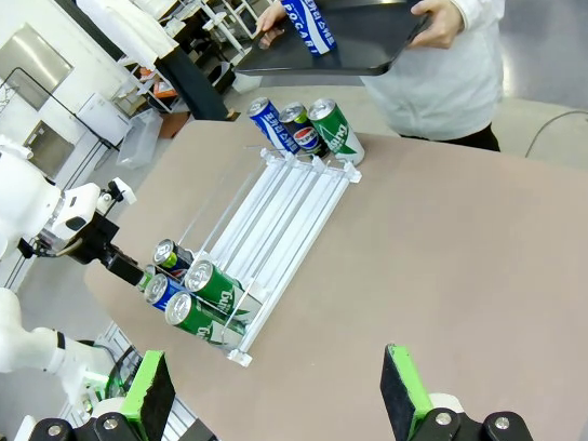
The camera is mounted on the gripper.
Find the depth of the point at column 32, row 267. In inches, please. 154.7 inches
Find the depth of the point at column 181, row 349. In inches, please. 31.9 inches
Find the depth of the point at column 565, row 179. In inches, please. 18.1 inches
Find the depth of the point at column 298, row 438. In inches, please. 21.0 inches
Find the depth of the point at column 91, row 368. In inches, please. 36.3 inches
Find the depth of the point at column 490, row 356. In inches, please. 16.7 inches
